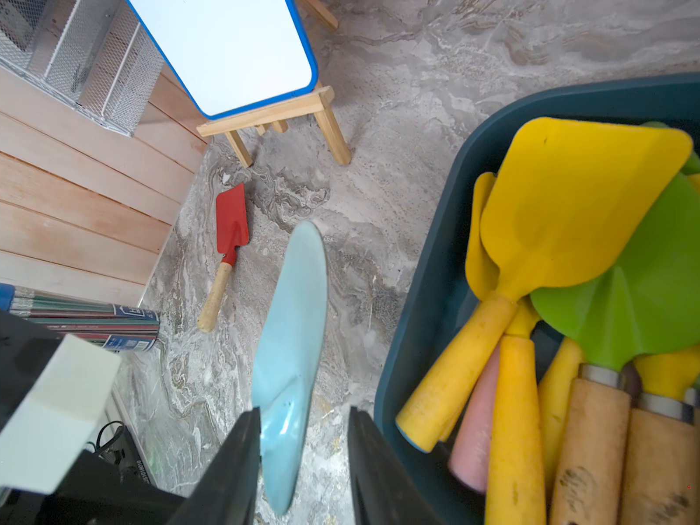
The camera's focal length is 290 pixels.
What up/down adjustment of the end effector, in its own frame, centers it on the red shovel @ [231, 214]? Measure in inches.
It's 2.0 inches down.
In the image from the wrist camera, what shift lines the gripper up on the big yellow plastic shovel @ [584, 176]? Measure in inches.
It needs 6.0 inches right and 2.1 inches up.
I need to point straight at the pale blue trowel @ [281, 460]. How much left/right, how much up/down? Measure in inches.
About 0.4 inches left and 1.4 inches down.
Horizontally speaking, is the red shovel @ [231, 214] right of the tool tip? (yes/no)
No
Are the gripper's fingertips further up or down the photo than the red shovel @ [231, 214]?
The gripper's fingertips are further down in the photo.
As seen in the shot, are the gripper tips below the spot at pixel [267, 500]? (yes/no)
No.
